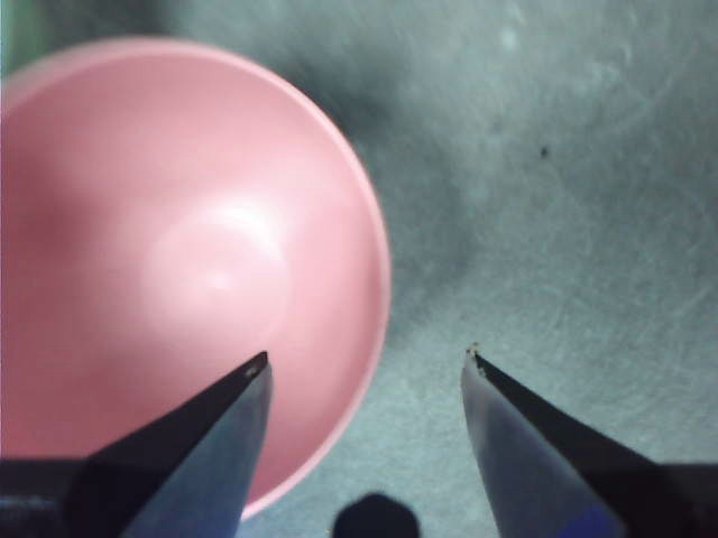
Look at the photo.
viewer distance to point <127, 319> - 21.3 cm
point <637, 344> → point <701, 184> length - 7.8 cm
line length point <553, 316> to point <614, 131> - 8.9 cm
